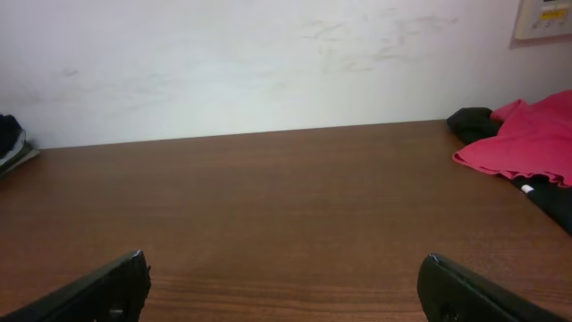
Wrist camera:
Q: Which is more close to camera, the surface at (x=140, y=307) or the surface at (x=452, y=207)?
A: the surface at (x=140, y=307)
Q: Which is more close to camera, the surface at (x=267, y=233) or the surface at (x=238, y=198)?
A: the surface at (x=267, y=233)
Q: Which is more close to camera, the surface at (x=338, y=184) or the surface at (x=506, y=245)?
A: the surface at (x=506, y=245)
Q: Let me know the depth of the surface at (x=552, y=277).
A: 26.1 cm
